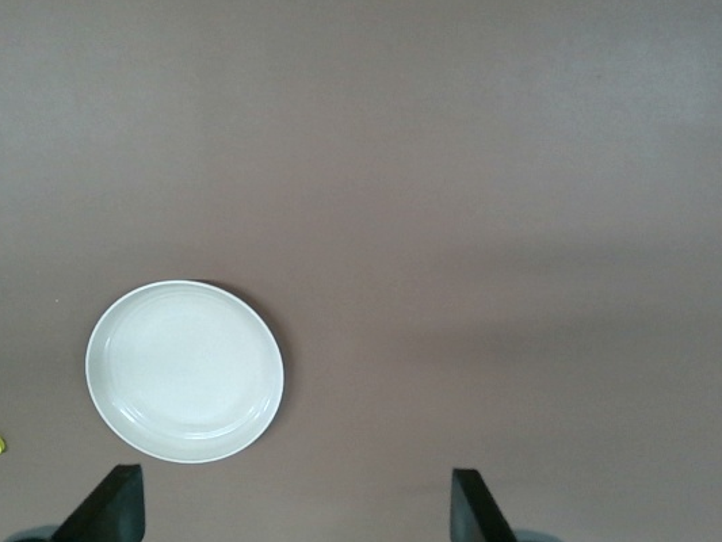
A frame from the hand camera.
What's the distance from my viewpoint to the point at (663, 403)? 586 mm or so.
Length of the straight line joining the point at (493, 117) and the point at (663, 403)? About 366 mm, straight-line.
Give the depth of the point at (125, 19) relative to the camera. The point at (125, 19) sits about 468 mm away.
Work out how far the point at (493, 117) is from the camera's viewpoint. Around 509 mm.
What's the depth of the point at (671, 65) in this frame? Maybe 510 mm.
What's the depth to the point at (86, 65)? Its depth is about 474 mm.
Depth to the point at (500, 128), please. Around 512 mm.
